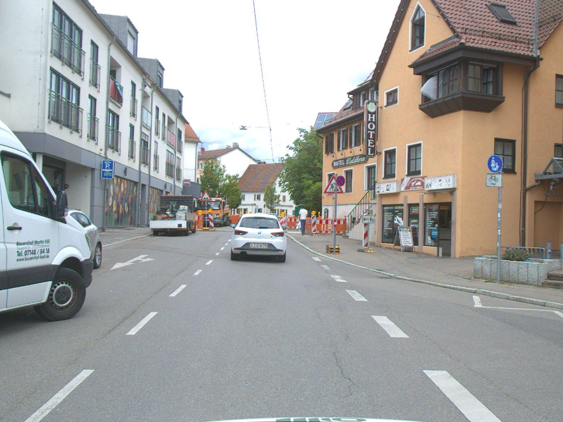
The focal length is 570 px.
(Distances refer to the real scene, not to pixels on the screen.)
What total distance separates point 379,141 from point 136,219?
2067 cm

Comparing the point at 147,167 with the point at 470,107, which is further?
the point at 147,167

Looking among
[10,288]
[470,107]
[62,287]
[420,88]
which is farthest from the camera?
[420,88]

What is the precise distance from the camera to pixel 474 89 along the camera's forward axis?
21.7m

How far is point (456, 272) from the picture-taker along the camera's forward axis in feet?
52.1

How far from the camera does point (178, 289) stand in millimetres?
10955

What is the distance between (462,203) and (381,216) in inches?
239

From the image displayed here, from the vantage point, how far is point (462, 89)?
71.2 feet

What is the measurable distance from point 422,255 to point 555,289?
35.1ft

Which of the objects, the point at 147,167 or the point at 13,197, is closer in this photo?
the point at 13,197

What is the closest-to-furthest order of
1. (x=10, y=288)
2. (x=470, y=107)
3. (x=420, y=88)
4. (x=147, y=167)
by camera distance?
(x=10, y=288) → (x=470, y=107) → (x=420, y=88) → (x=147, y=167)

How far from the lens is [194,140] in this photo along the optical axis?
76.4m

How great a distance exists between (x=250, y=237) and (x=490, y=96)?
11321 millimetres

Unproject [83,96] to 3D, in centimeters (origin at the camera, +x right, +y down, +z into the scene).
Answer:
(-1004, -553, 2898)

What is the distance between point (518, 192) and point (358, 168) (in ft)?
48.1

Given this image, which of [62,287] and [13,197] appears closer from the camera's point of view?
[13,197]

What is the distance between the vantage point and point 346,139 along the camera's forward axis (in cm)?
3809

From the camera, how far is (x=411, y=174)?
24997 millimetres

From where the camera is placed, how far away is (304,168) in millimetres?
54573

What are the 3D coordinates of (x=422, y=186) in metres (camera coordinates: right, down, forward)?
(6.01, -1.00, 24.18)

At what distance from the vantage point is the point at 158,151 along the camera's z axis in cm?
4799

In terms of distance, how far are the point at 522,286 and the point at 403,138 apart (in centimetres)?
1362

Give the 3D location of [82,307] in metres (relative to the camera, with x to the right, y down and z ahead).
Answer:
(-2.77, 1.28, 7.97)
